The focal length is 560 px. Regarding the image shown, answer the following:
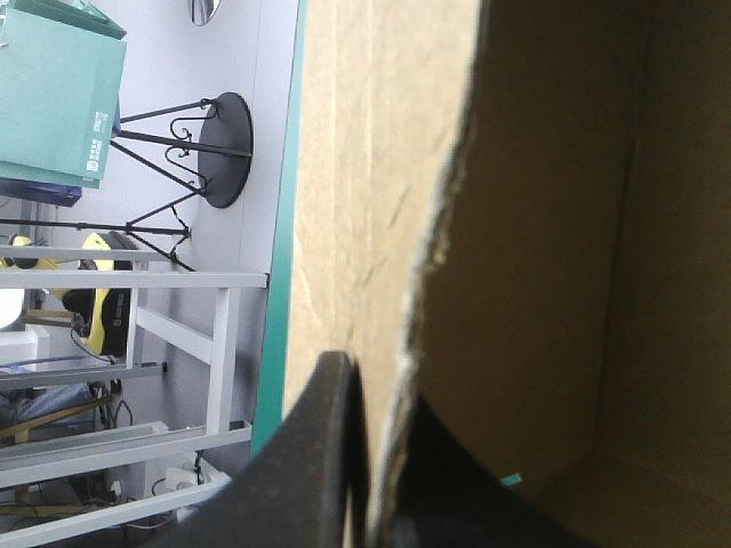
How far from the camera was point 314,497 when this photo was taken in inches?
2.67

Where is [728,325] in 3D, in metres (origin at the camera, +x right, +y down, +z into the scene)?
(0.143, 0.031, 0.222)

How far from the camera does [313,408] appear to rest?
0.091m

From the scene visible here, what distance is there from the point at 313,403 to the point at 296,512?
2.9 centimetres

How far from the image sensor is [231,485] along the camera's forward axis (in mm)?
71

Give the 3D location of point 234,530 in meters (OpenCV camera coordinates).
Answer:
(-0.013, 0.030, 0.060)

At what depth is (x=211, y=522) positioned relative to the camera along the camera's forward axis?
62 millimetres

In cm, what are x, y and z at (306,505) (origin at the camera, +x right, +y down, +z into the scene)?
(-0.6, 3.0, 6.6)

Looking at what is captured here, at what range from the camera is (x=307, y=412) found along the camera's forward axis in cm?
9.0

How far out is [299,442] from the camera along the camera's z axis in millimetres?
82

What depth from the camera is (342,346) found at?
10.9 cm

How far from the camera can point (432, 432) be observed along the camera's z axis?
3.34 inches

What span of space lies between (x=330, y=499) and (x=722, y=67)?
0.240m

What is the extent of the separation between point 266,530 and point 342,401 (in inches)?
1.35

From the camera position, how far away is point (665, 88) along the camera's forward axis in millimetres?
243
